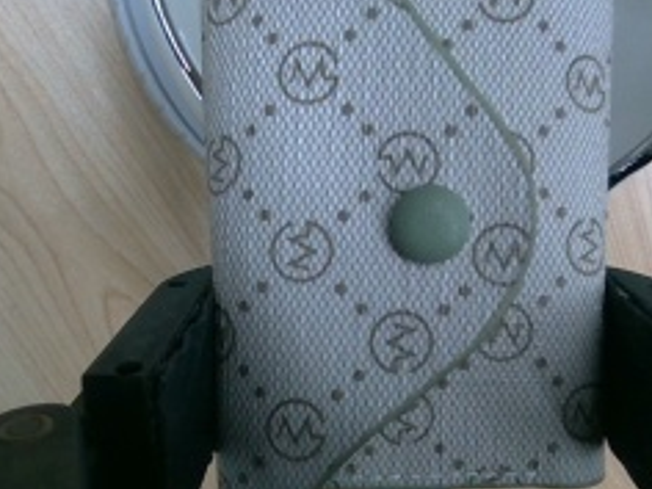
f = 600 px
Prompt: what is distance of the grey patterned pouch located at column 407, row 214 to the camera
Report lengths in millimetres.
Response: roughly 71 mm

Prompt: What is the direct line distance between the shiny chrome-rimmed bowl located at column 145, row 73 and the grey patterned pouch located at column 407, row 214, in millimetres?
Response: roughly 128 mm

Prompt: Let me know the depth of the shiny chrome-rimmed bowl located at column 145, row 73. Report lengths in millimetres.
Response: roughly 175 mm

Prompt: Distance between the spot at column 321, row 476 and the spot at column 103, row 244 please
Report lengths in millimetres.
Response: roughly 136 mm

Prompt: How far away from the viewer does the spot at column 545, row 324 sit, in millimetres?
Response: roughly 74 mm

Prompt: Tell me the distance between the camera and the spot at column 321, row 476. Report lengths in millimetres.
Response: roughly 75 mm

Prompt: Camera-to-spot at column 40, row 117 range, in millimetres?
Response: roughly 179 mm

Prompt: Estimate the distance that separates the spot at column 545, row 324 and the spot at column 515, row 360. Report lengths in millimetres.
Response: roughly 6 mm

